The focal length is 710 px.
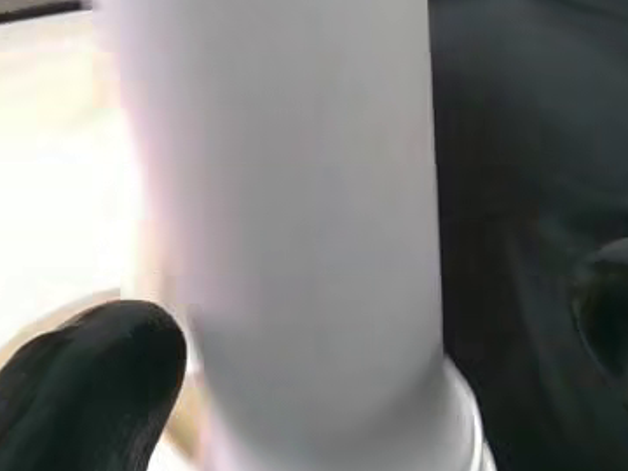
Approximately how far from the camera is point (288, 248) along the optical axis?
87 mm

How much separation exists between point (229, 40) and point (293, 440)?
58mm

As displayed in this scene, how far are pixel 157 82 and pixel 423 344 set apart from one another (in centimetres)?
5.3

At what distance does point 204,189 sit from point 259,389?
3.1 cm

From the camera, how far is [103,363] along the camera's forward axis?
0.079 metres

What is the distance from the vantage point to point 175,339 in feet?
0.326

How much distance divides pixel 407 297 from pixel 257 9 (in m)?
0.044

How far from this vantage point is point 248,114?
80mm

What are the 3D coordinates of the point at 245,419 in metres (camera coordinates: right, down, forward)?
(-0.010, 0.027, 0.105)

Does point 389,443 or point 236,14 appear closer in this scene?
point 236,14

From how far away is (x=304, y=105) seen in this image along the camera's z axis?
7.9cm

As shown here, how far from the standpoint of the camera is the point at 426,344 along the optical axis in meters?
0.104

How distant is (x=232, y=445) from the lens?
111mm

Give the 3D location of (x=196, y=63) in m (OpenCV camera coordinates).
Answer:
(-0.013, -0.019, 0.078)

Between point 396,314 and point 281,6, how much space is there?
0.044 meters

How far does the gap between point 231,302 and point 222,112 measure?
2.7 centimetres

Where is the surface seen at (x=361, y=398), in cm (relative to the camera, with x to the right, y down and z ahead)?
(0.7, 2.3, 10.0)

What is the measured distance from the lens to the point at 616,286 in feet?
0.296

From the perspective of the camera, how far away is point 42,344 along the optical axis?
8.2cm

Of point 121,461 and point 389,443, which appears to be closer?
point 121,461
